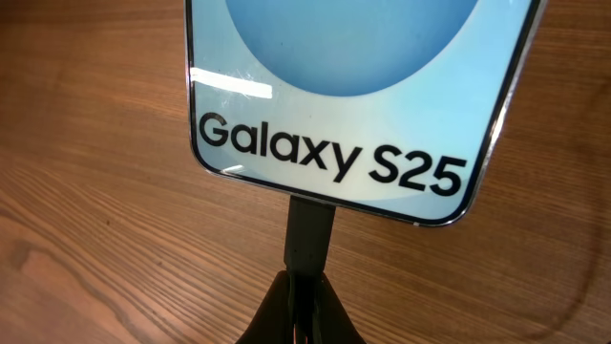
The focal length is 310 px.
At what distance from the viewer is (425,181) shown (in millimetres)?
64

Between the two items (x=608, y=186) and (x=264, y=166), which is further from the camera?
(x=608, y=186)

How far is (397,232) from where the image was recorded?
274 millimetres

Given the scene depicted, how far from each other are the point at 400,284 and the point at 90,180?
1.368 ft

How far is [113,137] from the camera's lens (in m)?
0.422

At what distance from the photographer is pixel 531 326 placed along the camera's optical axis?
0.229 meters

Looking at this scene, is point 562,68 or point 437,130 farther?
point 562,68

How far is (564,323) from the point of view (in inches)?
8.79

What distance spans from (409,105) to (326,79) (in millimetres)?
17

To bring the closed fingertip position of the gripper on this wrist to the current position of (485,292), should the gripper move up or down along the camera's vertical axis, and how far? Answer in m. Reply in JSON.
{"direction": "down", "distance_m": 0.061}

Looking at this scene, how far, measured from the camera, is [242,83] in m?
0.068

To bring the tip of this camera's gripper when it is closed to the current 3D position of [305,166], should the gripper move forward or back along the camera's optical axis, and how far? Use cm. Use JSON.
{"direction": "back", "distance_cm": 2.5}

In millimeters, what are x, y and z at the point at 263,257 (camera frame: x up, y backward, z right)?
(-87, -314, -39)

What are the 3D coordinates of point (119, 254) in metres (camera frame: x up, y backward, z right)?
(-0.103, -0.380, -0.226)

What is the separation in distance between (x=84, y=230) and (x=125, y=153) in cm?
11.7

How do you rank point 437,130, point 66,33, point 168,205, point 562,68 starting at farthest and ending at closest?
1. point 66,33
2. point 168,205
3. point 562,68
4. point 437,130

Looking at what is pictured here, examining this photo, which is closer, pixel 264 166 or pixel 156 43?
pixel 264 166

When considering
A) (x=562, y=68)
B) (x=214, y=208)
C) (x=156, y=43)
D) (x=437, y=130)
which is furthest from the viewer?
(x=156, y=43)

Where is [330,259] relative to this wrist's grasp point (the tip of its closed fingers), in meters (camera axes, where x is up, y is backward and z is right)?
(-0.047, -0.195, 0.027)

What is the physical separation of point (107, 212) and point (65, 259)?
0.304 feet

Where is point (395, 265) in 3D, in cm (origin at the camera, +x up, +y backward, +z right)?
(-8.2, -27.0, 8.2)

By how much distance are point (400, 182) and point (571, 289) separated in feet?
0.829

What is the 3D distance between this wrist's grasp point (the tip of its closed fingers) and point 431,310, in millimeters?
208

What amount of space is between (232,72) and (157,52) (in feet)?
1.389

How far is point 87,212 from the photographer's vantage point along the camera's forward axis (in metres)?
0.413

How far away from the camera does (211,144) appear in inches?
2.95

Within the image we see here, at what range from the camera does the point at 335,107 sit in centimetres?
6.4
